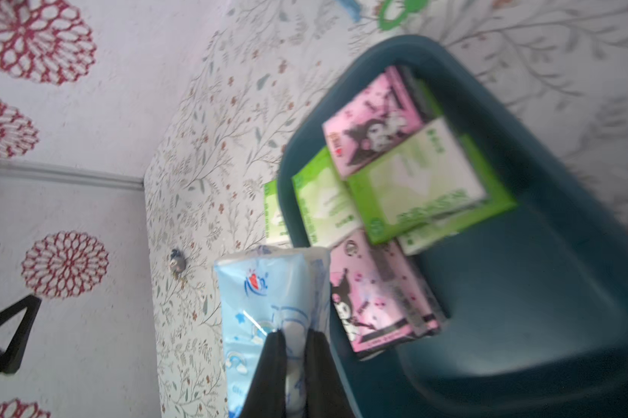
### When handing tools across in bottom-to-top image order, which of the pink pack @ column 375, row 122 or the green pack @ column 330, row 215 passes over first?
The green pack

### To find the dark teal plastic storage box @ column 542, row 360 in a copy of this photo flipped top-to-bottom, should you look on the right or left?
Right

